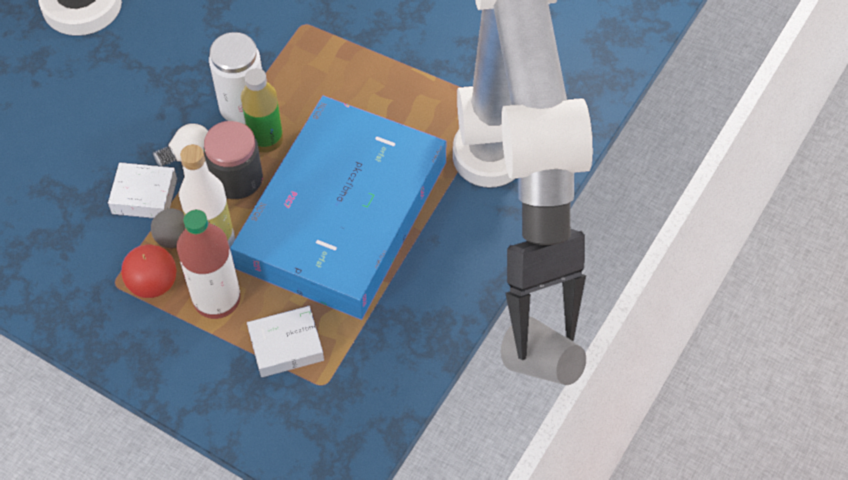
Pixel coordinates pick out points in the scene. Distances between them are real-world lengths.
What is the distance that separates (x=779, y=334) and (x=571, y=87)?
84.4cm

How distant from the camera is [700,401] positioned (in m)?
2.664

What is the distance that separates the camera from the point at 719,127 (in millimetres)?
2992

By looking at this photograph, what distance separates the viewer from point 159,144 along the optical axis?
2.118m

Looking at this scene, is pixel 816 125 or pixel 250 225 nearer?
pixel 250 225

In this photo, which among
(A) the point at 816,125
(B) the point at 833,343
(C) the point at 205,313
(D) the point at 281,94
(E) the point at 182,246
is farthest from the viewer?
(A) the point at 816,125

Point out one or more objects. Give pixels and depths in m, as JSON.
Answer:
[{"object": "box", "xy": [340, 206], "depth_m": 1.990}, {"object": "cup", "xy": [545, 355], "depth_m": 1.641}]

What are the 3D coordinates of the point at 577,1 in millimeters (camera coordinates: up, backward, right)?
(383, -2259, 246)

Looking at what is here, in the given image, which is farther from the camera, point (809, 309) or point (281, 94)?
point (809, 309)

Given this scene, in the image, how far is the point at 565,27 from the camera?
223.1 cm

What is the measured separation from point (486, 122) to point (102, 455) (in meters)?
1.099

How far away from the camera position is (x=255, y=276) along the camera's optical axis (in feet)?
6.546

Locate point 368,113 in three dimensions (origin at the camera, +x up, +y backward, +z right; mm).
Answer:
(186, -2074, -82)

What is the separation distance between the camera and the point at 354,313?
6.412 feet

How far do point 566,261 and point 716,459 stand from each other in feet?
3.617

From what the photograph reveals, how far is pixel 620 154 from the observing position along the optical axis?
9.703 feet

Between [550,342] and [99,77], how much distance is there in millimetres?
923

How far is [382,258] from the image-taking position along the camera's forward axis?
1.946m
